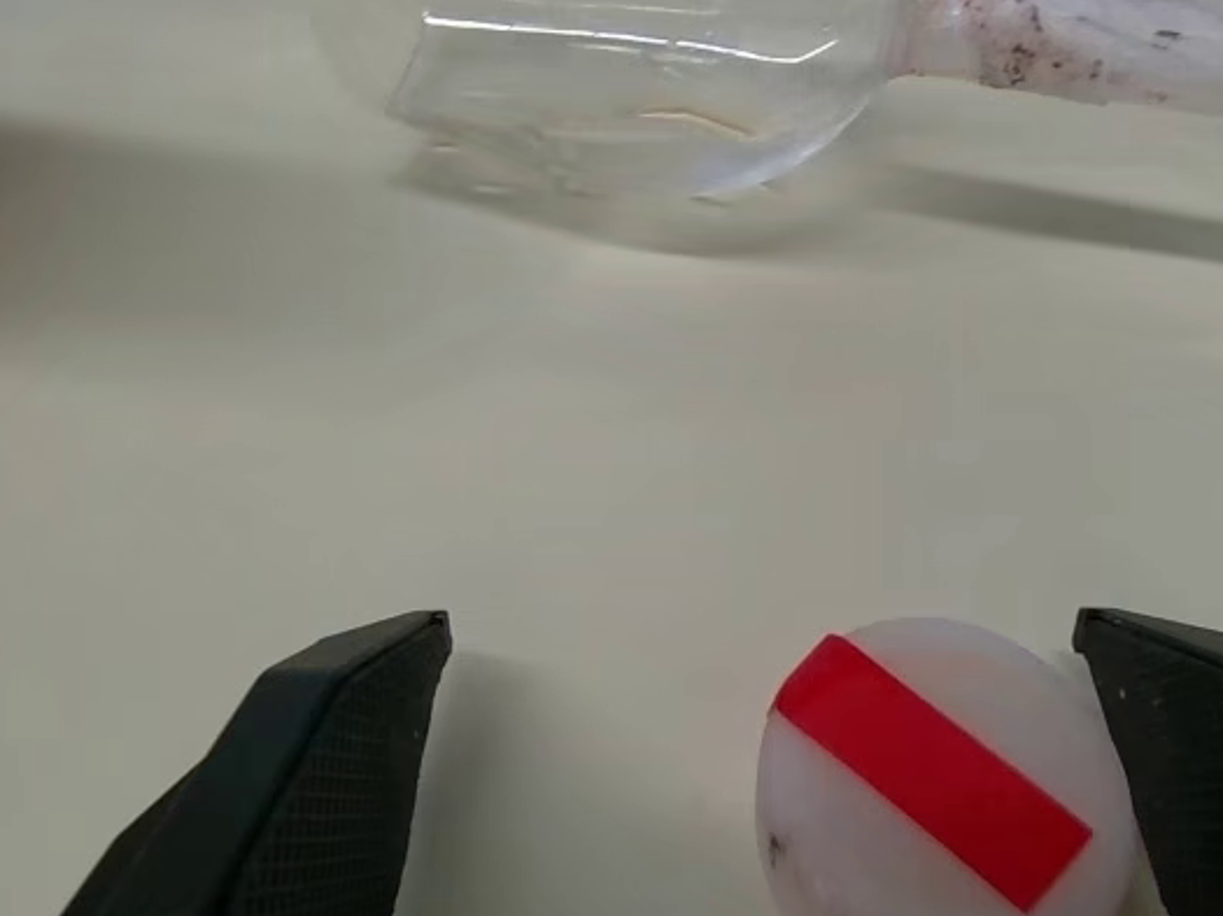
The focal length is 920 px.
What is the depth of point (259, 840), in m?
0.06
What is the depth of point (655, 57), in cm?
16.5
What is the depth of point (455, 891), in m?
0.09
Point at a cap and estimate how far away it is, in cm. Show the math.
Location: (944, 814)
Edge pixels: (760, 821), (1133, 821)
Apparent size = 1133 - 760 = 373 px
Actual size ≈ 3.4 cm
Depth = focal length × actual size / apparent size = 920 × 3.4 / 373 = 8.4 cm
